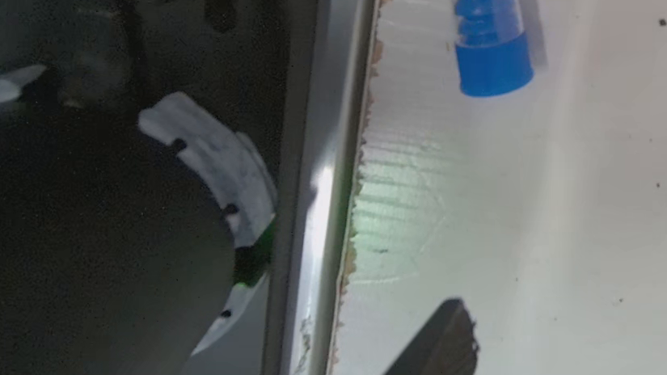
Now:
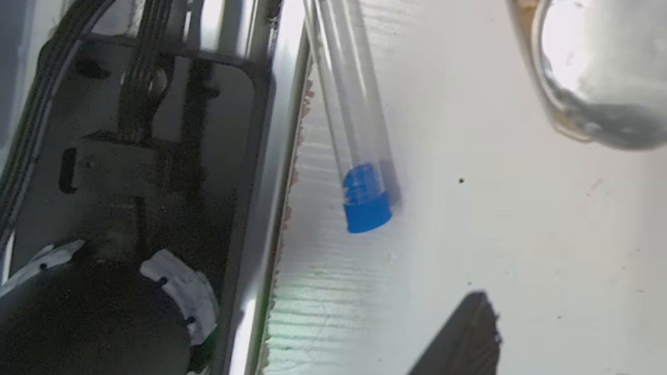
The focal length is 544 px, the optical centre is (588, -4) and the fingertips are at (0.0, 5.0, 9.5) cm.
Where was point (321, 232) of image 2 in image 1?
[427, 86]
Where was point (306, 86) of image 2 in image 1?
out of view
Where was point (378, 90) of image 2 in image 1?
out of view
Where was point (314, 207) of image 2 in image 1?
[415, 44]
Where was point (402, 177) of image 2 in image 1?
[550, 10]
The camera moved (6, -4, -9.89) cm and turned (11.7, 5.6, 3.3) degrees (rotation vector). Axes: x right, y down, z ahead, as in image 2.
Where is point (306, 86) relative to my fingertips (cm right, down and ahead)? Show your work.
In image 1: out of view, so can't triangulate
Depth ≈ 21.8 cm
Right of the camera ≈ -11.4 cm
Down from the camera ≈ 3.4 cm
Offset = (right, down, depth) − fingertips = (-11.4, 3.4, 21.8) − (0.0, 5.0, 9.5) = (-11.4, -1.6, 12.3) cm
Between the fingers? no
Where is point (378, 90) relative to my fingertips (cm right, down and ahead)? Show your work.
In image 1: out of view, so can't triangulate
Depth ≈ 22.3 cm
Right of the camera ≈ -8.6 cm
Down from the camera ≈ 3.7 cm
Offset = (right, down, depth) − fingertips = (-8.6, 3.7, 22.3) − (0.0, 5.0, 9.5) = (-8.6, -1.3, 12.8) cm
Between the fingers? no
